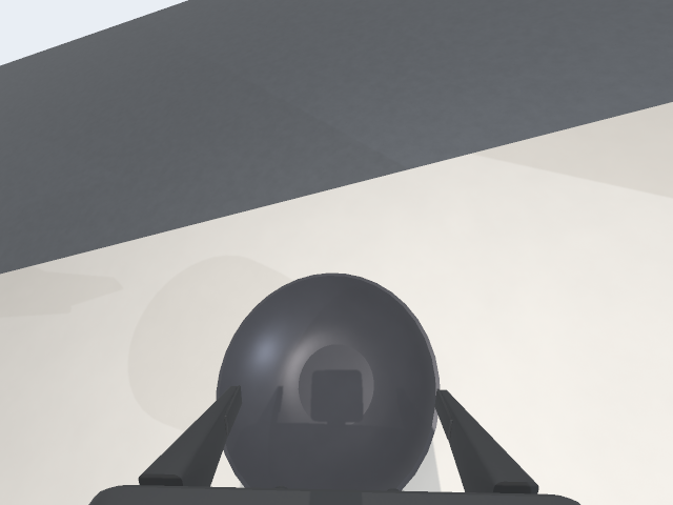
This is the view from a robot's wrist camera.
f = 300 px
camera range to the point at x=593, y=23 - 1.75 meters
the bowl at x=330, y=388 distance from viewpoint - 0.29 meters
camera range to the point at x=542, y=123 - 1.46 meters
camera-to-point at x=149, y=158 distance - 2.04 meters
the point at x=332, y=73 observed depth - 2.08 meters
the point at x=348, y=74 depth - 2.03 meters
